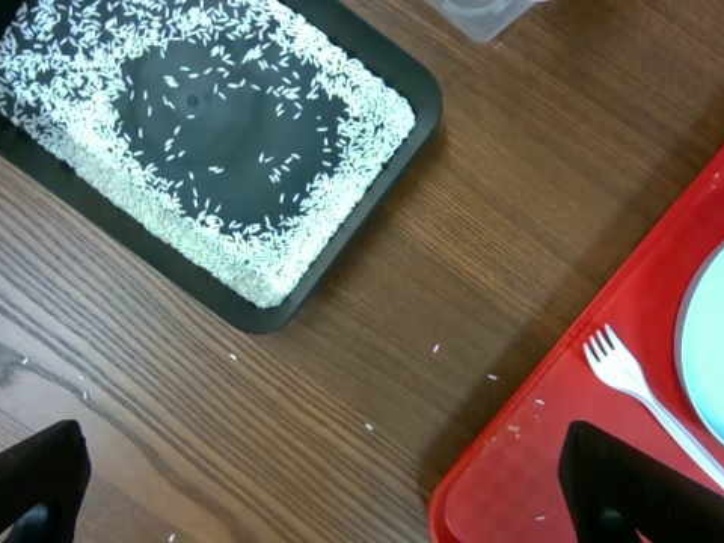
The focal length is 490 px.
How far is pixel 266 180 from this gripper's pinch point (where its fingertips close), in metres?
0.246

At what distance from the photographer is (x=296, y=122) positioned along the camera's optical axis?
313 mm

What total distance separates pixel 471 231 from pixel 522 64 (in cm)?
11.1

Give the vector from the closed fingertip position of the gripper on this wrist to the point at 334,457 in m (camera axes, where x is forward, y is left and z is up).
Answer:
(0.251, 0.012, -0.098)

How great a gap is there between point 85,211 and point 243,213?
0.099 metres

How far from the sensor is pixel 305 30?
12.08 inches

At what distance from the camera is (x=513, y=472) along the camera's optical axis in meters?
0.351

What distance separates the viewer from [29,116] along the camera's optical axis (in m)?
0.302

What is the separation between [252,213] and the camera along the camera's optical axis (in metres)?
0.318

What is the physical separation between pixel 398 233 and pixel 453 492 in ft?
0.617

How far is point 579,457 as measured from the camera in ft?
0.300

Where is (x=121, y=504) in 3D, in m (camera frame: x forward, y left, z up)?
(0.342, 0.175, -0.169)

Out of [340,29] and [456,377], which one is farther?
[456,377]

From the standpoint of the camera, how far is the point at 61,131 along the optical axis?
11.99 inches

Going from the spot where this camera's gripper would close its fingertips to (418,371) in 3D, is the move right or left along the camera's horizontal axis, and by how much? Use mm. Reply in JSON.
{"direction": "right", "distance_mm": 46}

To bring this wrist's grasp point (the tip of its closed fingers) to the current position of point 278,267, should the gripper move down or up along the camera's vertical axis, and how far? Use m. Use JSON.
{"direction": "up", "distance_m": 0.036}

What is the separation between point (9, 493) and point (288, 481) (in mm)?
301

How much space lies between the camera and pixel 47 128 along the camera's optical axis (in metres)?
0.304

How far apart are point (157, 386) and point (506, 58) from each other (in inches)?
12.60

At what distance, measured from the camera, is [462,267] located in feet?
1.095

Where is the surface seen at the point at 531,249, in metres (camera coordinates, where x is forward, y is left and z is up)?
(0.335, -0.112, 0.015)

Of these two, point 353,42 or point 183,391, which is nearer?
point 353,42

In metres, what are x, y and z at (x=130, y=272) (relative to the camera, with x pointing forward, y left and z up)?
(0.322, 0.157, -0.001)

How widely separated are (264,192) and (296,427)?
164 millimetres

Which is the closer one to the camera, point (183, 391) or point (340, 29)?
point (340, 29)
